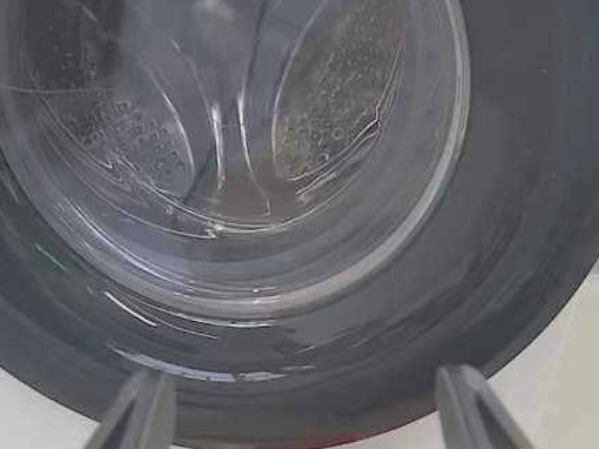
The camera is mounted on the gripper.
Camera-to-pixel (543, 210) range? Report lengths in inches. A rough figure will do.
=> 16in.
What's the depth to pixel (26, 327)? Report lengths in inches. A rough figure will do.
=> 18in, roughly.
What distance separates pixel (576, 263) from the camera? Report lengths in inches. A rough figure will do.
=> Maybe 16in.
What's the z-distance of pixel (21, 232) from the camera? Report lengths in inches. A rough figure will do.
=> Pixel (21, 232) sits about 18in away.
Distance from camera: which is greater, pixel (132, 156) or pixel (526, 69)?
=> That's pixel (132, 156).
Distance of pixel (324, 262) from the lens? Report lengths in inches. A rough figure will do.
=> The depth is 19in.
